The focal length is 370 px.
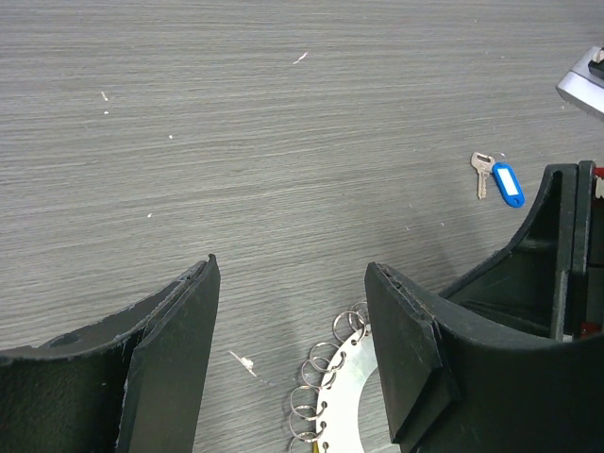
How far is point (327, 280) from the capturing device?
27.4 centimetres

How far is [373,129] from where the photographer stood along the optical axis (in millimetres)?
348

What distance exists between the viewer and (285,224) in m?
0.287

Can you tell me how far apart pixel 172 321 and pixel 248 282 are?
6.85 inches

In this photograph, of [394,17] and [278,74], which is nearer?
[278,74]

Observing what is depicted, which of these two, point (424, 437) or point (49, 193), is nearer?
point (424, 437)

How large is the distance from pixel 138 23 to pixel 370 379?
37.3 centimetres

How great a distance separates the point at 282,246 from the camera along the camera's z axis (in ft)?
0.915

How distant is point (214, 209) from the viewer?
0.281m

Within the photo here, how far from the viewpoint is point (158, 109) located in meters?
0.310

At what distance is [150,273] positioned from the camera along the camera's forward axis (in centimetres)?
25.1

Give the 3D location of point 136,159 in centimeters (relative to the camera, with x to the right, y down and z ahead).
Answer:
(-12.9, -5.3, 28.6)

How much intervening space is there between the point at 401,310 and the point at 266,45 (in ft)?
1.119

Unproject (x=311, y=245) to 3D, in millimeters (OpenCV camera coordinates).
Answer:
(7, 13, 284)

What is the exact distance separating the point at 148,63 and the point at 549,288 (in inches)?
13.68

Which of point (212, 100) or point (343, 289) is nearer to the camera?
point (343, 289)

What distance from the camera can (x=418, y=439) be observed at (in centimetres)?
9.4
